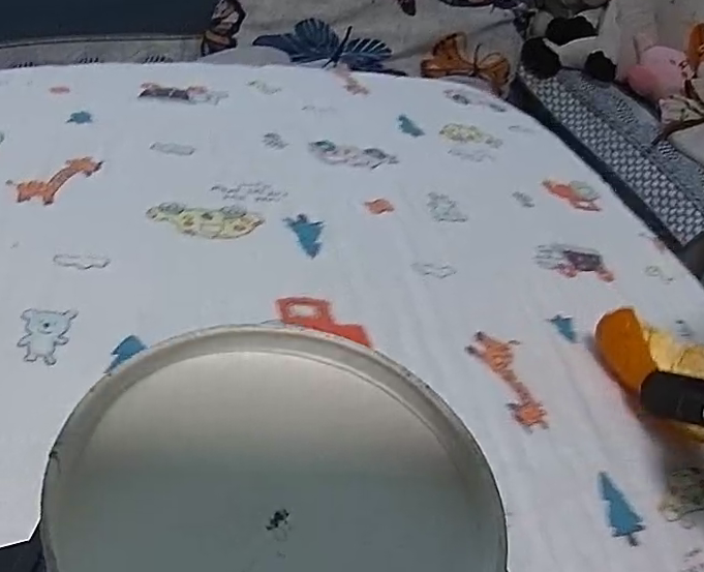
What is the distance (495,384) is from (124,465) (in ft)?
0.650

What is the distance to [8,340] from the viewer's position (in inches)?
7.66

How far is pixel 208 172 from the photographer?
309 millimetres

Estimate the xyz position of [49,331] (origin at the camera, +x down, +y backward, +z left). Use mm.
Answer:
(15, -204, 105)

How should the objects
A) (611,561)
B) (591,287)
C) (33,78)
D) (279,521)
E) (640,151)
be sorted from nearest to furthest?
(279,521)
(611,561)
(591,287)
(33,78)
(640,151)

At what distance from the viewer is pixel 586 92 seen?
1.161m

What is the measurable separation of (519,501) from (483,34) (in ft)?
3.622

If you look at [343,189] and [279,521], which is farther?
[343,189]

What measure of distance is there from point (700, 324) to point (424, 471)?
0.319m

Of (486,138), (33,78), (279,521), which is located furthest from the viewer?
(486,138)

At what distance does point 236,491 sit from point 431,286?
222mm

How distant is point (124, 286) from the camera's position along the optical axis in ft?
0.759

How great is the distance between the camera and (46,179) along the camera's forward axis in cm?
27.2

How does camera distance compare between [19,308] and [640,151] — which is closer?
[19,308]

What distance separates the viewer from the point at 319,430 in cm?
7.5

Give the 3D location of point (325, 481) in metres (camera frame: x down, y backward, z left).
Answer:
(0.022, -0.070, 0.003)

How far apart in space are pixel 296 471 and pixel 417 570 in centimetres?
1.8

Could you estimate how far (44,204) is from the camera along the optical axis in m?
0.257

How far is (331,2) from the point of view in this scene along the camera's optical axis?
100.5cm

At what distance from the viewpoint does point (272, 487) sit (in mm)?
68

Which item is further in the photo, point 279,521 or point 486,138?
point 486,138

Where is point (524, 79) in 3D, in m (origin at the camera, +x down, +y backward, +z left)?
(-0.429, -1.254, -0.372)

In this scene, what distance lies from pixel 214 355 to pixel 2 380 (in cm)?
14.2
